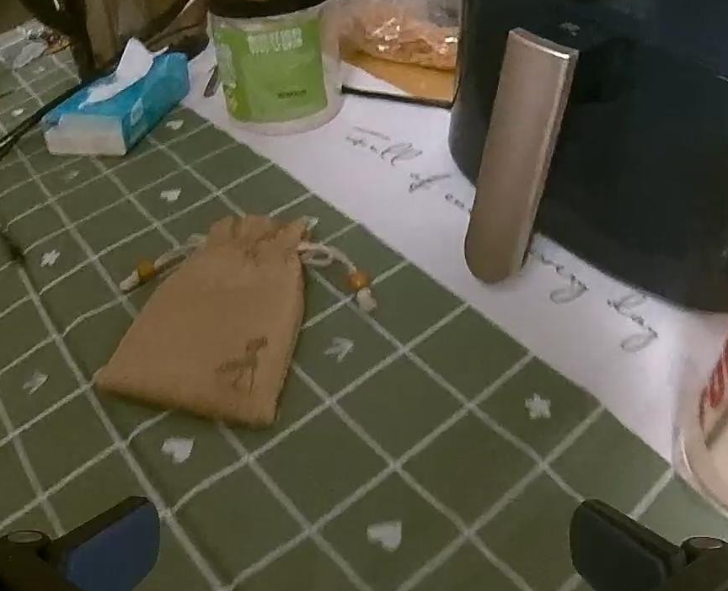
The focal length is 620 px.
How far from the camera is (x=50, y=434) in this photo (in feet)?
0.978

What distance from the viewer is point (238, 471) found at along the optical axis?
281 mm

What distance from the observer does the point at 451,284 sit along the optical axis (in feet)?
1.186

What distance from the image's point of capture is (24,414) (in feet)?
1.008

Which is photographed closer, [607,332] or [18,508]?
[18,508]

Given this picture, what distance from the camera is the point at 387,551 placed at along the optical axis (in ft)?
0.826

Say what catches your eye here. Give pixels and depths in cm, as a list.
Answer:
- drawstring pouch (215, 332): 32.2 cm

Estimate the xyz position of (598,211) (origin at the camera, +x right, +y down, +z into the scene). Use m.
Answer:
(0.127, -0.047, 0.327)

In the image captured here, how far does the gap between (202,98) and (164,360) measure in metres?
0.316

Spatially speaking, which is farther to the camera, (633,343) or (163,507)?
(633,343)

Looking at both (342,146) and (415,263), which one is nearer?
(415,263)

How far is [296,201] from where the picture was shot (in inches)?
16.65

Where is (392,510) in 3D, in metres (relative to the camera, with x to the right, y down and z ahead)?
(0.012, 0.094, 0.265)

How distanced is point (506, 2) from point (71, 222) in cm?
32.5

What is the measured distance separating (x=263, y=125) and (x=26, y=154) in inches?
8.85

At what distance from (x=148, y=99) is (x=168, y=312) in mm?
246

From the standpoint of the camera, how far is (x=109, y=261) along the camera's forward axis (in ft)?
1.281

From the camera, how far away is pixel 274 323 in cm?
32.2
